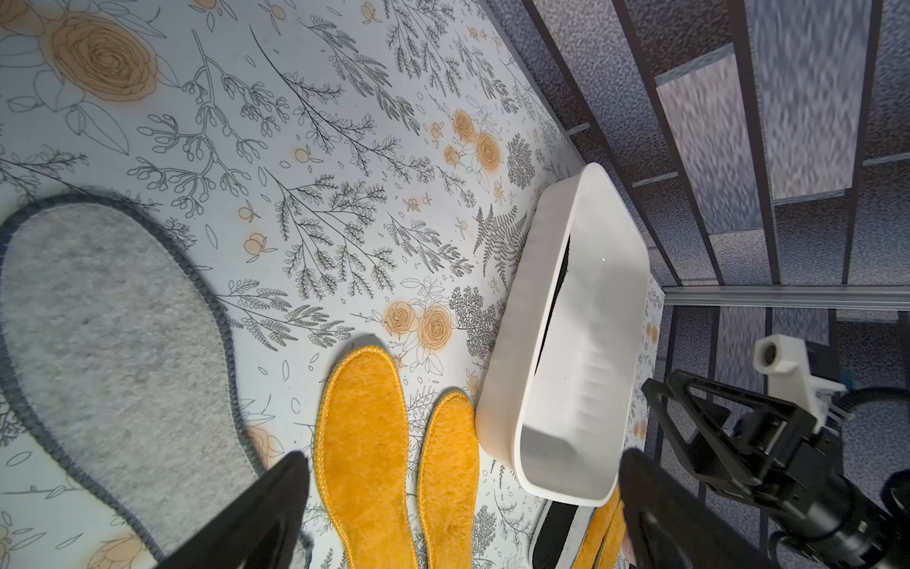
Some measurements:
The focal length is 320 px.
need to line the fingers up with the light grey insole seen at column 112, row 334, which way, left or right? I'm going with left.
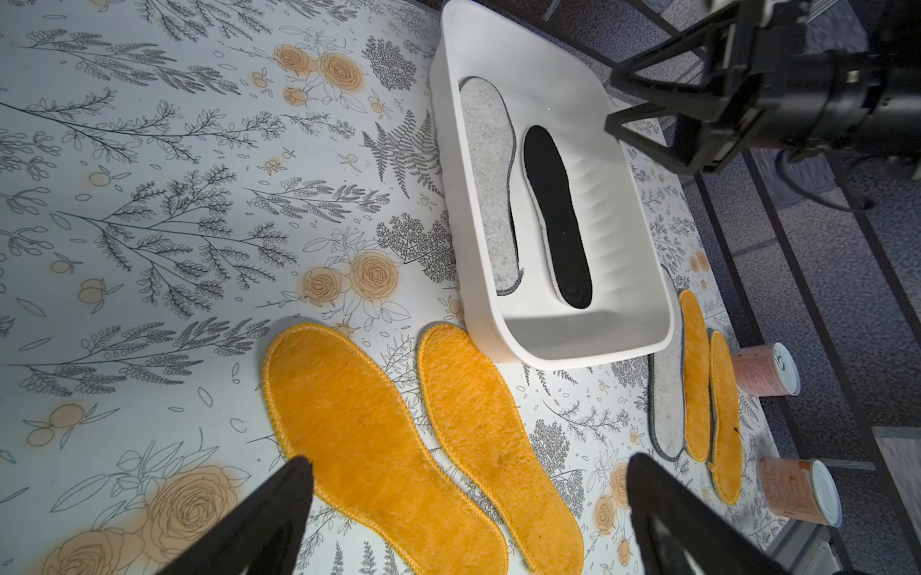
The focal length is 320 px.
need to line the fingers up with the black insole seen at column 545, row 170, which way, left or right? I'm going with right.
